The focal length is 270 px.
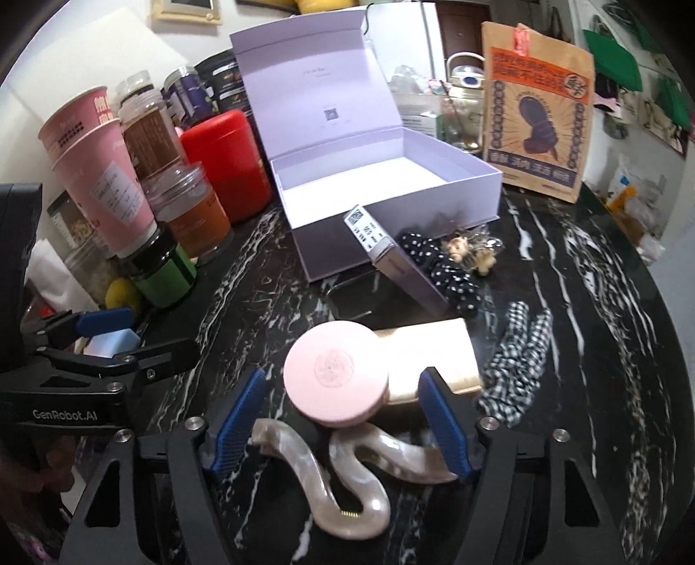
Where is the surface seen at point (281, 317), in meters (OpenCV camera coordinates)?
(-0.052, 0.017, 0.223)

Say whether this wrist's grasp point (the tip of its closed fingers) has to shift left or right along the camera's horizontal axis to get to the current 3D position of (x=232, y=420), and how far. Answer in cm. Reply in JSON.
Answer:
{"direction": "left", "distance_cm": 3.8}

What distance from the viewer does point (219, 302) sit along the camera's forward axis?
252mm

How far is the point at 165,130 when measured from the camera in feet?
0.698

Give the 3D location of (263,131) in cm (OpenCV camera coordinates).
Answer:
(-11.7, -24.7, 33.1)

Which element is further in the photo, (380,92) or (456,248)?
(380,92)

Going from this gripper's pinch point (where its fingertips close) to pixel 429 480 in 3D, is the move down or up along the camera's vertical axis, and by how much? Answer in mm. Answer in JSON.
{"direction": "down", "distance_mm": 58}

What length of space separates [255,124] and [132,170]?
234mm

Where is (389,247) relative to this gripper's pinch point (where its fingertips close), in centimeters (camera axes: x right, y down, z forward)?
(2.2, -6.1, 0.1)

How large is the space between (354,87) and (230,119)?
0.679 ft

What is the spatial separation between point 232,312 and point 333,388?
164 mm

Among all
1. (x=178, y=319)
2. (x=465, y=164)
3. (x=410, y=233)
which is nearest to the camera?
(x=410, y=233)

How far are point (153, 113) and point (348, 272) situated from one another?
289 millimetres

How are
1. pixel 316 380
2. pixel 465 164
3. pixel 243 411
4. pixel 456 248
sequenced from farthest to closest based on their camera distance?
pixel 465 164 → pixel 456 248 → pixel 316 380 → pixel 243 411

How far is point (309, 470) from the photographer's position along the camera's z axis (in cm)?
11.0

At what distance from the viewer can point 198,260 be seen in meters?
0.296

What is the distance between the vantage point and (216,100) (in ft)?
1.033

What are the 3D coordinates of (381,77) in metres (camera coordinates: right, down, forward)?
(0.065, -0.363, 0.330)

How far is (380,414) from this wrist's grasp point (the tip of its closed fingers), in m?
0.032

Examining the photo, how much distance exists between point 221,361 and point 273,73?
41.9 cm

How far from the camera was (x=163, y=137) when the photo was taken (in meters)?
0.214

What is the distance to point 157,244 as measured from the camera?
223 millimetres

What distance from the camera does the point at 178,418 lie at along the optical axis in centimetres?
17.2

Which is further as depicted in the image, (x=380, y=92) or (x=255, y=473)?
(x=380, y=92)

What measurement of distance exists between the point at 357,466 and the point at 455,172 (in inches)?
13.17

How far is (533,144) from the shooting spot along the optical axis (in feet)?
0.789

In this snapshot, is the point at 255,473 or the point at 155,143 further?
the point at 155,143
